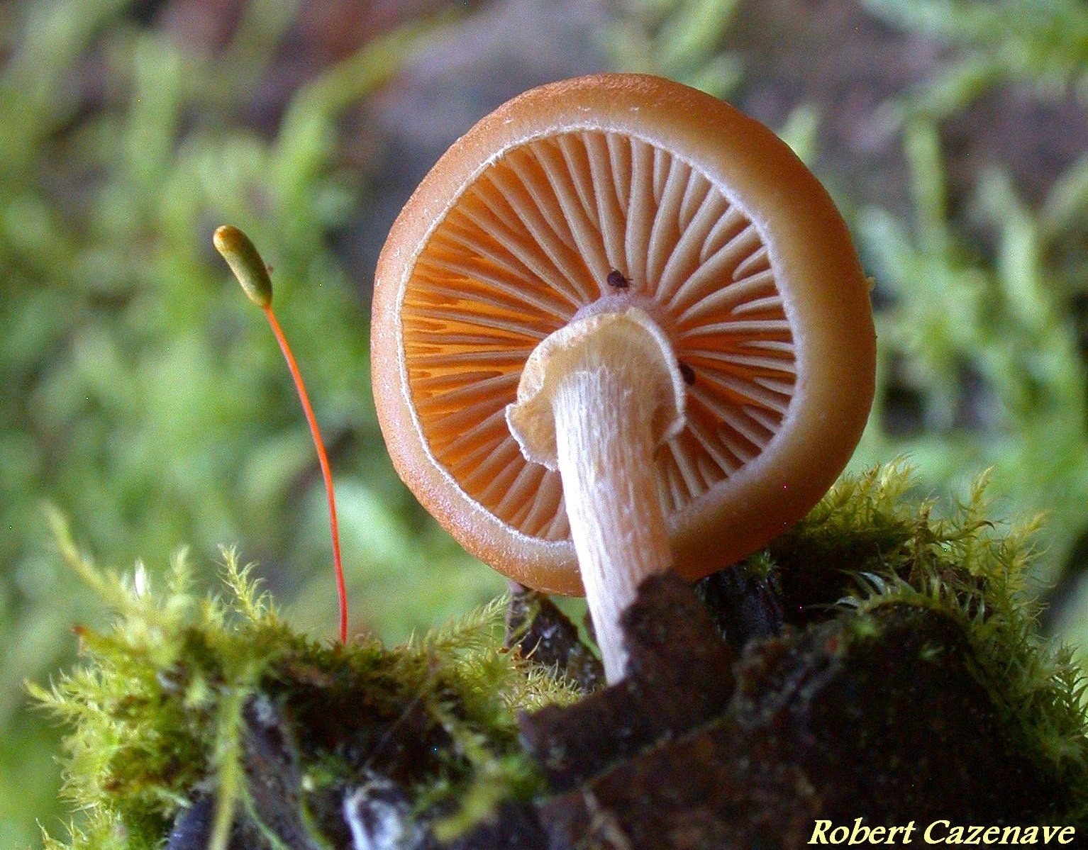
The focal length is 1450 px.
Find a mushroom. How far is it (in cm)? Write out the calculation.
Pixel: (620, 339)
Opposite edges: (607, 674), (646, 79)
Apparent size = √((646 − 607)² + (674 − 79)²) = 596 px
Real size ≈ 2.5 cm
Depth = focal length × real size ÷ apparent size = 1450 × 2.5 ÷ 596 = 6.1 cm
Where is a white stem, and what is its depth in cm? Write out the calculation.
Pixel: (604, 451)
Opposite edges: (594, 314), (620, 676)
Apparent size = √((620 − 594)² + (676 − 314)²) = 363 px
Real size ≈ 1.5 cm
Depth = focal length × real size ÷ apparent size = 1450 × 1.5 ÷ 363 = 6.0 cm
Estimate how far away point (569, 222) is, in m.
0.063
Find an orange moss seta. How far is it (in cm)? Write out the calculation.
Pixel: (323, 468)
Opposite edges: (268, 305), (346, 640)
Apparent size = √((346 − 268)² + (640 − 305)²) = 344 px
Real size ≈ 1.4 cm
Depth = focal length × real size ÷ apparent size = 1450 × 1.4 ÷ 344 = 5.9 cm
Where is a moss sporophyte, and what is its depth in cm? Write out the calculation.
Pixel: (261, 297)
Opposite edges: (235, 228), (346, 639)
Apparent size = √((346 − 235)² + (639 − 228)²) = 426 px
Real size ≈ 1.8 cm
Depth = focal length × real size ÷ apparent size = 1450 × 1.8 ÷ 426 = 6.1 cm
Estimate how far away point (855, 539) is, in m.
0.063
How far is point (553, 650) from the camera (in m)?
0.064
